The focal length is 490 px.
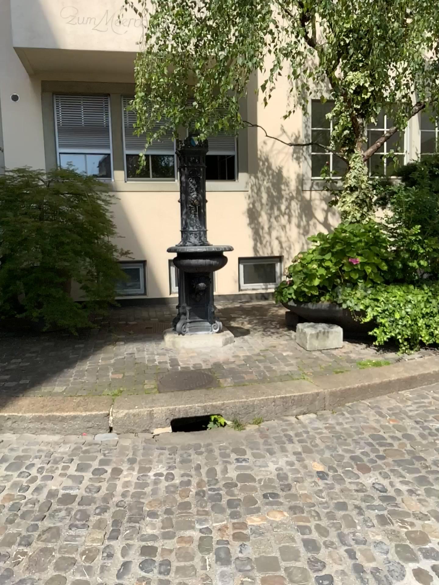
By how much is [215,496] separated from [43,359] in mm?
2707

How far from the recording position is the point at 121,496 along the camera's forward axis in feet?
8.19

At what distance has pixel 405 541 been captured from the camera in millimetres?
2088

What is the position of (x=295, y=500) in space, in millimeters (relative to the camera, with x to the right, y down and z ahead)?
(368, 1036, 2416)

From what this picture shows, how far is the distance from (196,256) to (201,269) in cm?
14

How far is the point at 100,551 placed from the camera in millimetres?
2057

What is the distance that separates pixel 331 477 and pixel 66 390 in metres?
2.26

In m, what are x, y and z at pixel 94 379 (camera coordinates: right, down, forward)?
(-1.08, 0.75, 4.16)

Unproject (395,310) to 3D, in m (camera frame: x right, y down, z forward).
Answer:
(1.65, 0.19, 4.61)

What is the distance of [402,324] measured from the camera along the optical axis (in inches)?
180

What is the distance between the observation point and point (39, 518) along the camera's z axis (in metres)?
2.29

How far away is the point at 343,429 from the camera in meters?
3.31

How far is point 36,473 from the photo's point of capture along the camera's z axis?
274 cm

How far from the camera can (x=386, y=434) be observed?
3.18 m

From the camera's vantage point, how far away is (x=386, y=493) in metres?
2.46

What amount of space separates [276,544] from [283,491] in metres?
0.44
